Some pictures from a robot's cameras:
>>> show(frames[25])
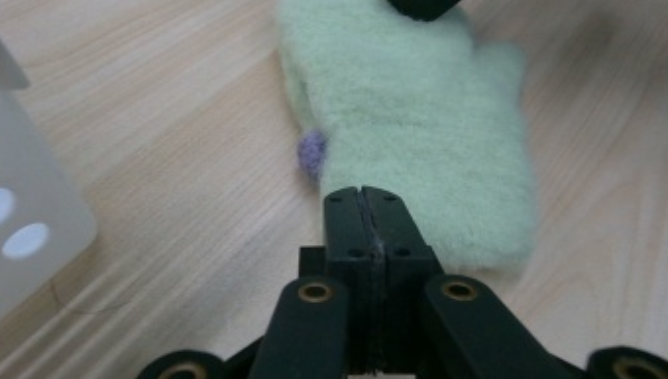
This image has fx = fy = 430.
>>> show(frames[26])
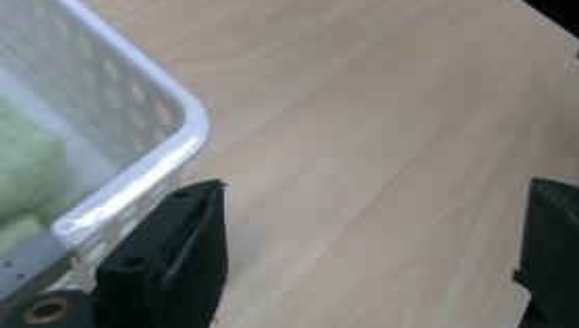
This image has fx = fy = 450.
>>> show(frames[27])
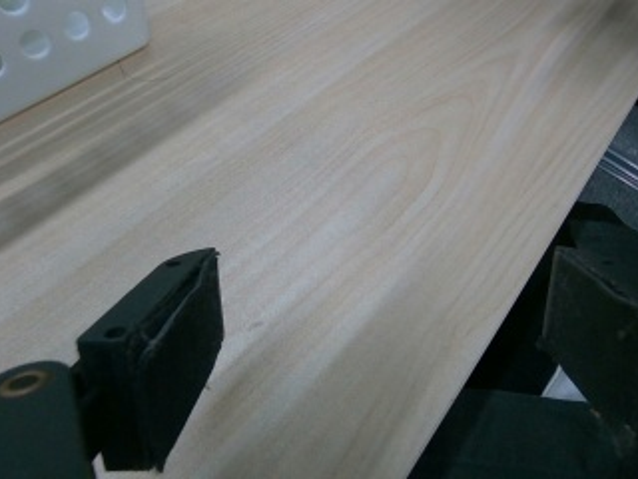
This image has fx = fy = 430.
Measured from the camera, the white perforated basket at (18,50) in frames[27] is 5.6 inches away.
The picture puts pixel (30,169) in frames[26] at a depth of 7.3 inches.
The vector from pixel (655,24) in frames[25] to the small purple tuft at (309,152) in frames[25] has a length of 7.2 inches.
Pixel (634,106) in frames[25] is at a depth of 6.5 inches.
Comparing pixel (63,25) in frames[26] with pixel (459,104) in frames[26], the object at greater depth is pixel (459,104) in frames[26].
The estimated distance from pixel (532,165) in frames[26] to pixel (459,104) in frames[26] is 2.8 inches.
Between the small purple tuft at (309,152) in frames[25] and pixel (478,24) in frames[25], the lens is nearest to the small purple tuft at (309,152) in frames[25].
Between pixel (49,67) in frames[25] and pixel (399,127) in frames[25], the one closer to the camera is pixel (399,127) in frames[25].
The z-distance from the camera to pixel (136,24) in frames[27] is 6.7 inches.
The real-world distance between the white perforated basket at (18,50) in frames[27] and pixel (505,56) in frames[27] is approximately 8.1 inches.
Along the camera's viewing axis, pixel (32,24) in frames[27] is 5.6 inches out.
